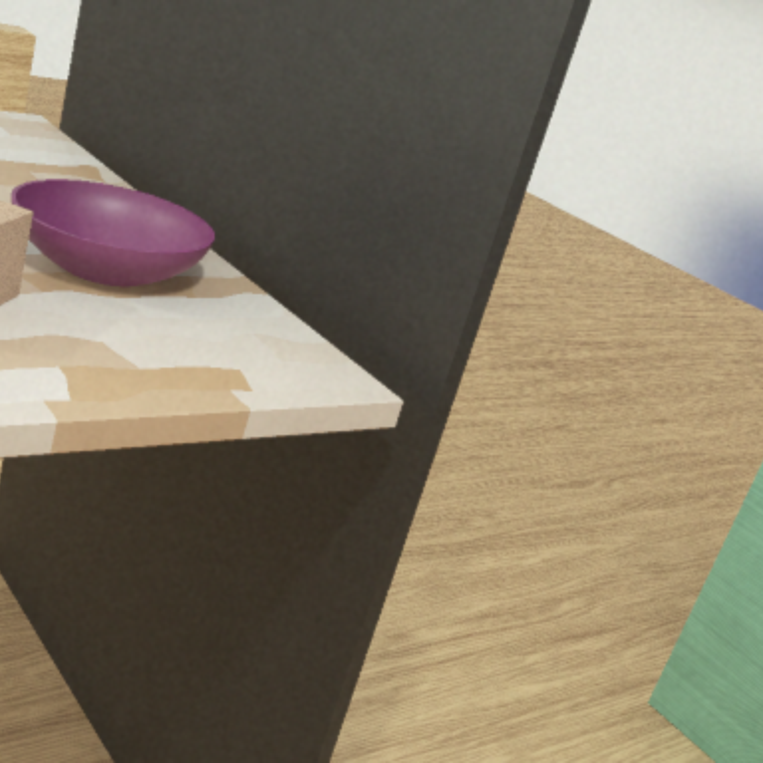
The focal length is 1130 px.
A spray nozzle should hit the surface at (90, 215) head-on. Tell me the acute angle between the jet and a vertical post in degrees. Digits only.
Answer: 45
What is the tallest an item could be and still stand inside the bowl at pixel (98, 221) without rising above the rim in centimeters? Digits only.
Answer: 5.6
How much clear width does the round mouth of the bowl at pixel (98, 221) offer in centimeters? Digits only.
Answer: 19.4
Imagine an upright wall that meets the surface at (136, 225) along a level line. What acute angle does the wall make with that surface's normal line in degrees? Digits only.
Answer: 45
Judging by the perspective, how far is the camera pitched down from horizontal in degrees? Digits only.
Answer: 22
